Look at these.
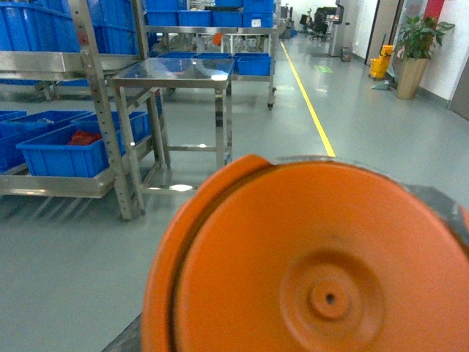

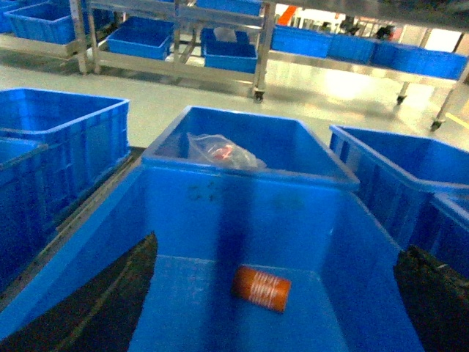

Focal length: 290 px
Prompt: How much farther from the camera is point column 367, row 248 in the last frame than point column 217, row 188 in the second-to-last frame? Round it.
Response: 0.27 m

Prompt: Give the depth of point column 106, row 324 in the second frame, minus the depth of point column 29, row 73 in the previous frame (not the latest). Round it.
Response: -1.06 m

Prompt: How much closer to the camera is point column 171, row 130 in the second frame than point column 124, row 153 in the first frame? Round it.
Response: 1.12 m

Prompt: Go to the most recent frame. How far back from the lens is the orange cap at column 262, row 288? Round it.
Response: 0.41 m

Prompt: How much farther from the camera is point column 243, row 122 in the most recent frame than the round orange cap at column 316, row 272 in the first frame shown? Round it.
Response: 0.79 m

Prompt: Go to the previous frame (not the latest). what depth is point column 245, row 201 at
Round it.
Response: 0.08 m

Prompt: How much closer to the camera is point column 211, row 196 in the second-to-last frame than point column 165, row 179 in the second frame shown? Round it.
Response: 0.35 m

